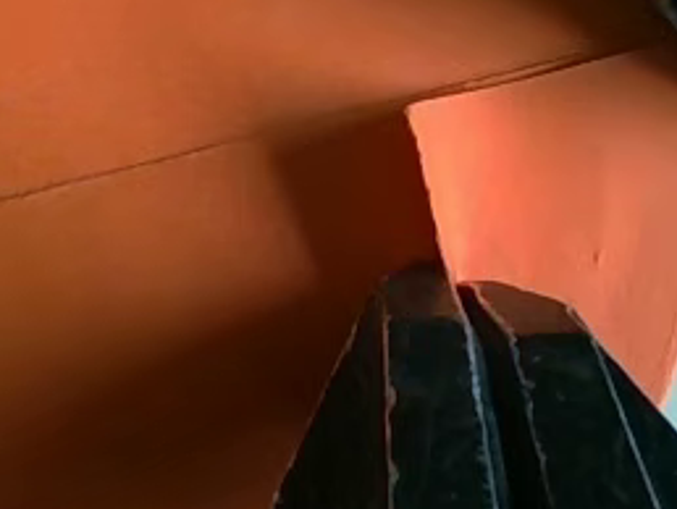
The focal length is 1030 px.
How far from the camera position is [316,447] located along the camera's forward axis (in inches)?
2.90

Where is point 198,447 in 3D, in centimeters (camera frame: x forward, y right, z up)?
(9.7, -1.3, -1.8)

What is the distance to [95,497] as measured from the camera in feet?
0.31

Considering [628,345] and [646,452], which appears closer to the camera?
[646,452]

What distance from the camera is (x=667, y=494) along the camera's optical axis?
6.7cm

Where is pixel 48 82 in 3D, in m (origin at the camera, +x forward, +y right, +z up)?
(0.099, -0.028, 0.017)

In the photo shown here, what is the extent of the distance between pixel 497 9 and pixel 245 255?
0.138ft

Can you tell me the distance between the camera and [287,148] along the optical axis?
0.11m

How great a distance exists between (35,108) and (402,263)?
0.04 m

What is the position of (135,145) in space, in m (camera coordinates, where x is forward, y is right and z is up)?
(0.100, -0.020, 0.011)

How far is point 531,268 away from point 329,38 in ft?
0.11

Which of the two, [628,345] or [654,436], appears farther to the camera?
[628,345]

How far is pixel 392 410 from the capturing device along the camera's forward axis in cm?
7.1

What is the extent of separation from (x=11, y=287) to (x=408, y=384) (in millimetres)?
41

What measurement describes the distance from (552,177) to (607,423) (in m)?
0.05

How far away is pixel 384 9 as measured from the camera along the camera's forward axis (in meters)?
0.11

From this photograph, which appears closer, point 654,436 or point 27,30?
point 654,436

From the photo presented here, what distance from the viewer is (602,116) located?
118 mm

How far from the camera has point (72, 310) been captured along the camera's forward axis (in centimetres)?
9.6

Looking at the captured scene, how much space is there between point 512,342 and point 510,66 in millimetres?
46

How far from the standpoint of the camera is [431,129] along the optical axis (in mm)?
110
